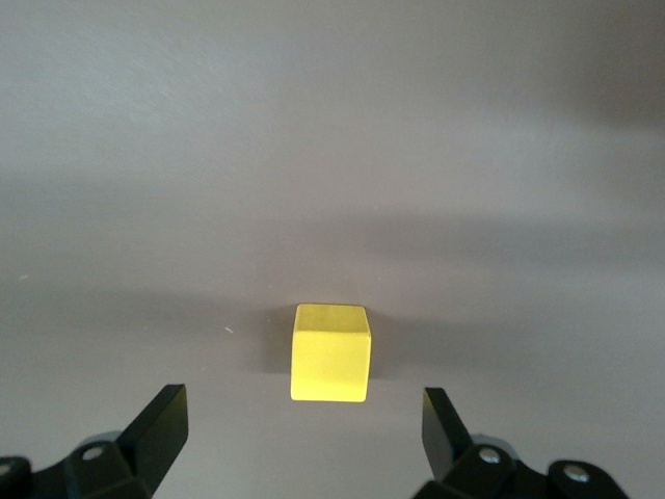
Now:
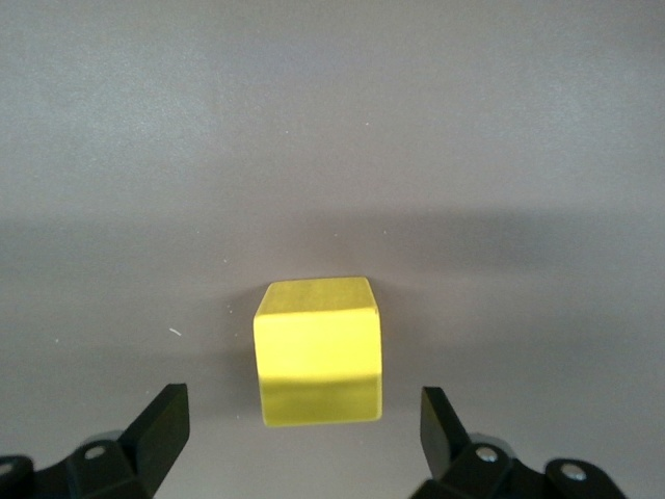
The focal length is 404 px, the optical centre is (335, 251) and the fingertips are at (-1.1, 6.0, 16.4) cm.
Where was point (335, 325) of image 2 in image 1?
[343, 342]
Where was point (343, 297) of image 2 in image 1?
[348, 322]
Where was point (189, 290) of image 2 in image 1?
[242, 302]
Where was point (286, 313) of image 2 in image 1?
[312, 331]
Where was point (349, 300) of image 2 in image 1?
[352, 325]
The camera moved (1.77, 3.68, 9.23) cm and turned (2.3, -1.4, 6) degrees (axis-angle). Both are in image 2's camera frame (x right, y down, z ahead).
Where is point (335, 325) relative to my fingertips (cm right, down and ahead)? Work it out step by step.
Match in image 1: (343, 342)
Lens distortion: small
With the camera's turn undone = (343, 342) rotated by (-2.3, 1.4, -6) degrees = (363, 357)
Shift in y = 357 - 325 = 32 px
Pixels from centre = 357 - 251 = 106 px
Depth = (focal length × move down - pixels from centre × move ahead) / shift = (404 × 3.68 - 106 × 9.23) / 32 = (1486.72 - 978.38) / 32 = 508.34 / 32 = 15.9 cm
Right of the camera = (x - centre x) × depth / focal length = (335 - 335) × 15.9 / 404 = 0.0 cm
Down from the camera = (y - centre y) × depth / focal length = (325 - 251) × 15.9 / 404 = 2.9 cm
From the fingertips = (right, down, depth) - fingertips = (0.0, 2.9, 15.9) - (-1.1, 6.0, 16.4) = (1.1, -3.1, -0.5) cm
Would closing now pinch that exact spot? no
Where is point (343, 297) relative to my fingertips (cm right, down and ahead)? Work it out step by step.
Match in image 1: (348, 322)
Lens distortion: small
With the camera's turn undone = (348, 322) rotated by (-2.3, 1.4, -6) degrees = (366, 337)
Shift in y = 337 - 297 = 40 px
Pixels from centre = 337 - 251 = 86 px
Depth = (focal length × move down - pixels from centre × move ahead) / shift = (404 × 3.68 - 86 × 9.23) / 40 = (1486.72 - 793.78) / 40 = 692.94 / 40 = 17.3 cm
Right of the camera = (x - centre x) × depth / focal length = (343 - 335) × 17.3 / 404 = 0.3 cm
Down from the camera = (y - centre y) × depth / focal length = (297 - 251) × 17.3 / 404 = 2.0 cm
From the fingertips = (right, down, depth) - fingertips = (0.3, 2.0, 17.3) - (-1.1, 6.0, 16.4) = (1.4, -4.0, 0.9) cm
Would closing now pinch that exact spot? no
